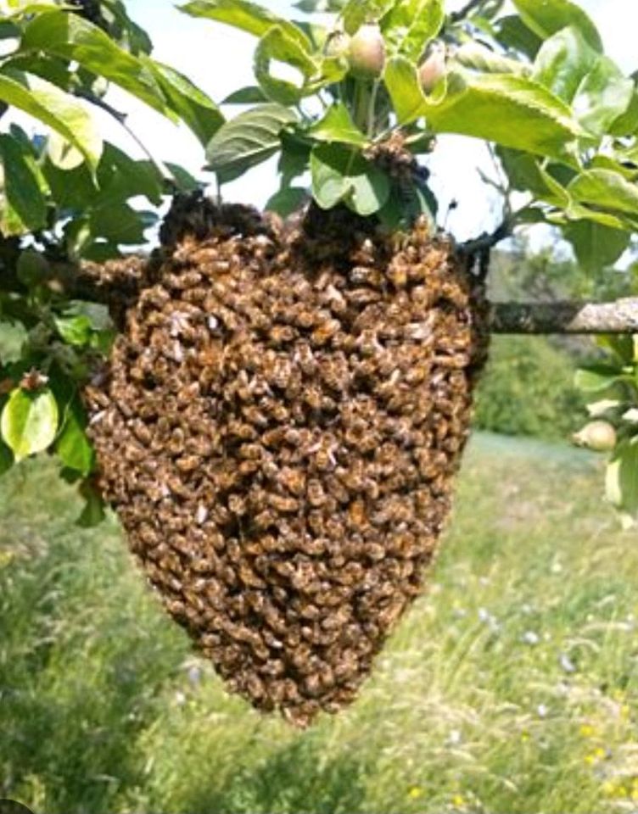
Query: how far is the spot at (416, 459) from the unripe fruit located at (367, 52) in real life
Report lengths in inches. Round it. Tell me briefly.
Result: Roughly 9 in.
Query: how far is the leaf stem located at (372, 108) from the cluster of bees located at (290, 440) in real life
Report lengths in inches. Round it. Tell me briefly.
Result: Roughly 7 in.
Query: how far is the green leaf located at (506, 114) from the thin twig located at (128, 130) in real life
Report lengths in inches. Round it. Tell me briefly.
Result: Roughly 10 in.
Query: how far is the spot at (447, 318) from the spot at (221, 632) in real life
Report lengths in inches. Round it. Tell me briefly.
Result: Roughly 8 in.
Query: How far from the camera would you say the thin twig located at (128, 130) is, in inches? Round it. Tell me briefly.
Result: It's 50 in away.
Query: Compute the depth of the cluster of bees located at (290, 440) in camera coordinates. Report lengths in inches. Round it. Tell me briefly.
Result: 46 in or so.
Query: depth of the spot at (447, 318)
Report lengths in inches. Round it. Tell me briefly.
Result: 47 in, roughly.
